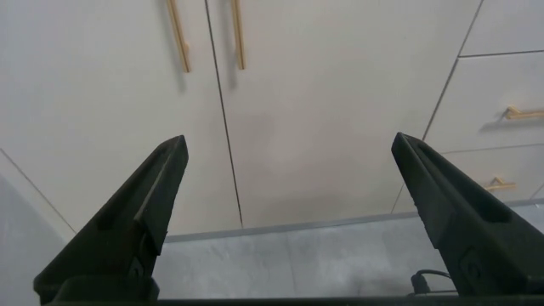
I'd like the distance from the camera to point (x=234, y=243).
Close to 79.2 centimetres.

Is point (x=359, y=282) at less than 37 centimetres from the camera?
Nope.

What's the depth of point (x=381, y=169) in this frame?
Looks like 60.9 centimetres.

So how far away from us is point (x=240, y=235) in this picture?
About 81.1 centimetres from the camera.

Work out how far point (x=38, y=243) is from the camera's viewpoint.
About 58.4 centimetres.

Between point (x=86, y=98) and point (x=525, y=116), which is nearer the lens?
It looks like point (x=86, y=98) is nearer.

